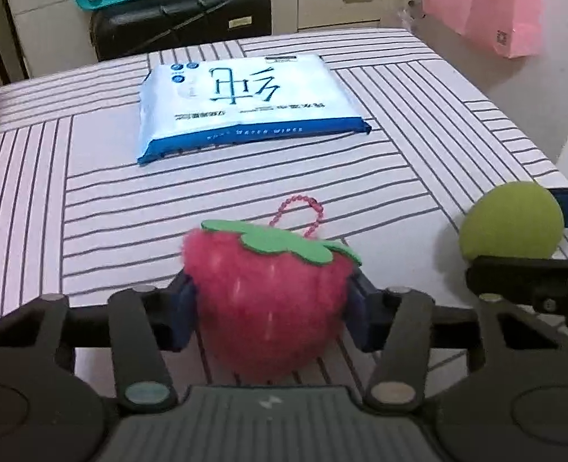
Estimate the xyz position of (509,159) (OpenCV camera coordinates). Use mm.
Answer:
(137, -39, 226)

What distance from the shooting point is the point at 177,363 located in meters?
0.15

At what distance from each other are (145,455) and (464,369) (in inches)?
5.35

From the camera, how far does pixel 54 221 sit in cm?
18.7

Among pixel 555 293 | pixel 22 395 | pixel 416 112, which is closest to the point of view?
pixel 22 395

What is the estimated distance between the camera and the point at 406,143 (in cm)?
23.2

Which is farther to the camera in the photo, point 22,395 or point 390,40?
point 390,40

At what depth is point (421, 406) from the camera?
0.06 m

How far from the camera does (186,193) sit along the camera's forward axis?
0.665ft

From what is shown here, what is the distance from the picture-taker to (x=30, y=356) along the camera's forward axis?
6.5 centimetres

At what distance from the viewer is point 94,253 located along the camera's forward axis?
0.18 meters

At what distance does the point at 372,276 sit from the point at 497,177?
10.5cm

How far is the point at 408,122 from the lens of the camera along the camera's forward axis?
0.803 feet

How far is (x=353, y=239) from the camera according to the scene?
0.19 meters

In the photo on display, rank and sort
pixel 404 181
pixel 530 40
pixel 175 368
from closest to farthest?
pixel 175 368 < pixel 404 181 < pixel 530 40

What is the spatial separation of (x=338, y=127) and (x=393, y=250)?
0.08 m

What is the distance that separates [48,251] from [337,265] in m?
0.13

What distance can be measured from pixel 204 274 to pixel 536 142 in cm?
85.5

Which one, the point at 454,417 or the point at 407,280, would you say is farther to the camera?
the point at 407,280

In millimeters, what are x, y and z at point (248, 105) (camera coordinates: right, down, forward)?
(-19, -69, 223)

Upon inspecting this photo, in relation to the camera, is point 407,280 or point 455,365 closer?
point 455,365

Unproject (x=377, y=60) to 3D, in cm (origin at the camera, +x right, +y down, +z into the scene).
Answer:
(7.2, -12.8, 29.4)

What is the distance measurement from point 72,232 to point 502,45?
794mm
